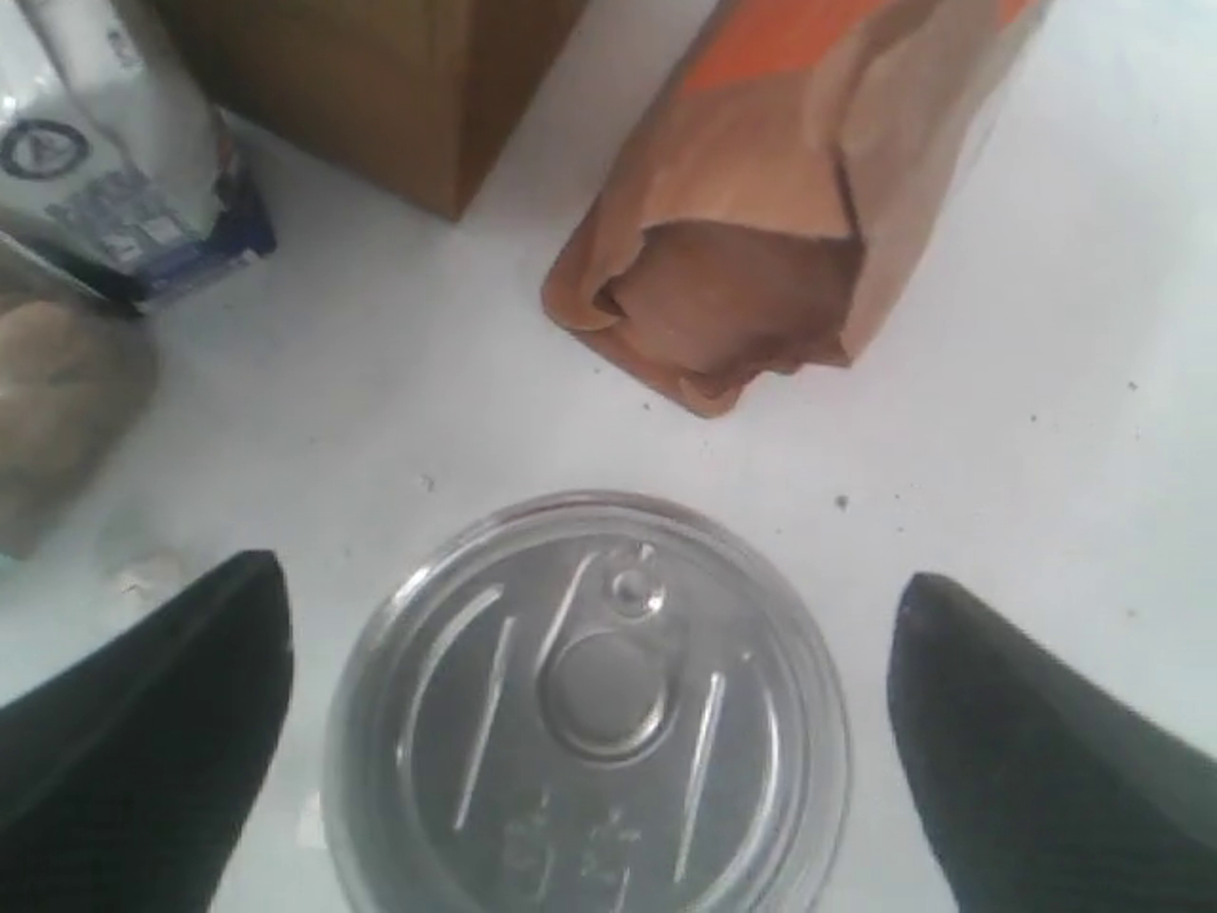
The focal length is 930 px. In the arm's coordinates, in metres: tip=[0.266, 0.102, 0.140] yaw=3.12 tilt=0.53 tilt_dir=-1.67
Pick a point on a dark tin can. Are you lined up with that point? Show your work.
Dark tin can: pixel (592, 706)
Spot straight below the gripper: (593, 657)
Offset right in the image ≈ 0.000 m
Offset up in the image ≈ -0.007 m
Image right, in the arm's axes = (cos(yaw), sin(yaw)) = (cos(3.12), sin(3.12)) = (-1.000, 0.022)
Image up, in the arm's axes = (-sin(yaw), cos(yaw)) = (-0.022, -1.000)
Move = offset right × image right + offset up × image up = 0.000 × (-1.000, 0.022) + (-0.007) × (-0.022, -1.000) = (0.000, 0.007) m
New position = tip + move = (0.266, 0.102) + (0.000, 0.007) = (0.266, 0.109) m
Distance to move = √(0.000² + 0.007²) = 0.007 m
Lined up (within 0.02 m)? 0.007 < 0.02, so yes
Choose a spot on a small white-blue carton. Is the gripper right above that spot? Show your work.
Small white-blue carton: pixel (134, 170)
Spot straight below the gripper: (593, 657)
Offset right in the image ≈ -0.089 m
Offset up in the image ≈ 0.088 m
Image right, in the arm's axes = (cos(yaw), sin(yaw)) = (cos(3.12), sin(3.12)) = (-1.000, 0.022)
Image up, in the arm's axes = (-sin(yaw), cos(yaw)) = (-0.022, -1.000)
Move = offset right × image right + offset up × image up = -0.089 × (-1.000, 0.022) + 0.088 × (-0.022, -1.000) = (0.087, -0.090) m
New position = tip + move = (0.266, 0.102) + (0.087, -0.090) = (0.353, 0.012) m
Distance to move = √(0.087² + (-0.090)²) = 0.125 m
Lined up (within 0.02 m)? 0.125 ≥ 0.02, so no
